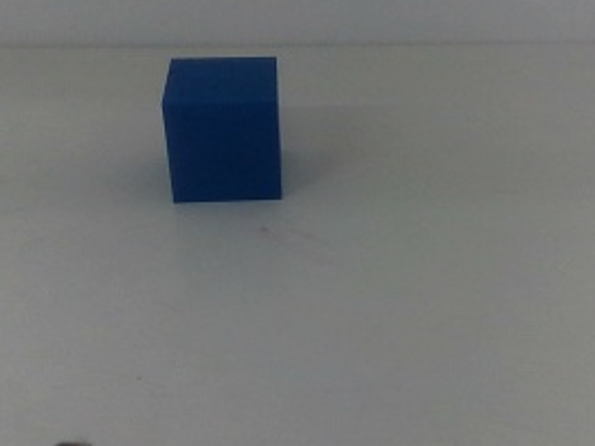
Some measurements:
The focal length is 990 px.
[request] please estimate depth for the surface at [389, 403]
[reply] Judging by eye, the surface at [389, 403] is 35 centimeters from the camera.
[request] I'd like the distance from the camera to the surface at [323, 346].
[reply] The z-distance from the camera to the surface at [323, 346] is 38 centimeters.
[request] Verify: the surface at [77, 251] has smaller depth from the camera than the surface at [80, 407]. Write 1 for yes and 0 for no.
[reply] 0
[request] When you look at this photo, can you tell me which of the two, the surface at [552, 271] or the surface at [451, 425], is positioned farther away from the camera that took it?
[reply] Between the surface at [451, 425] and the surface at [552, 271], the one that lies farther from the camera is the surface at [552, 271].
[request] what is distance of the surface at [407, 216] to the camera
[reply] Measured from the camera, the surface at [407, 216] is 46 centimeters away.
